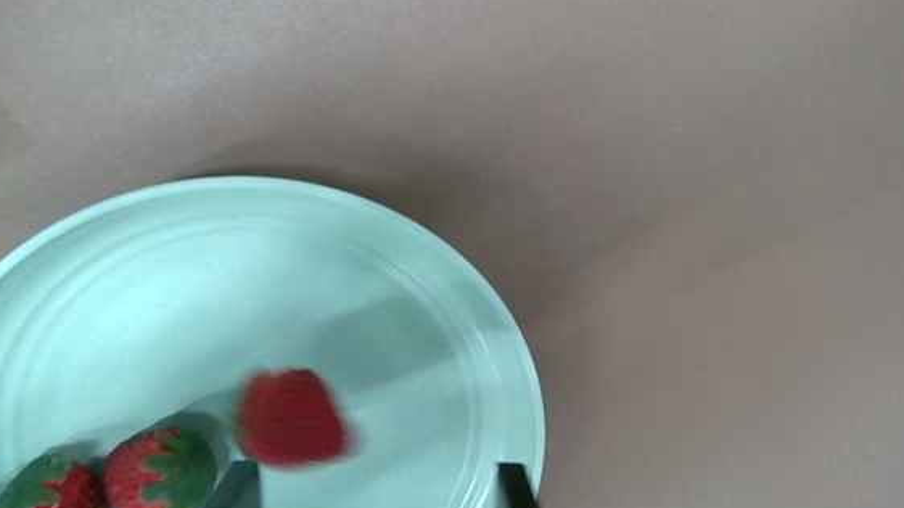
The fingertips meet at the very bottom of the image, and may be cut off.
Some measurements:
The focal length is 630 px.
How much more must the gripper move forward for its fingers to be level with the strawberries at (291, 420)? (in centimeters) 3.0 centimeters
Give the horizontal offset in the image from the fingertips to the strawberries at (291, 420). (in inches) left by 1.1 inches
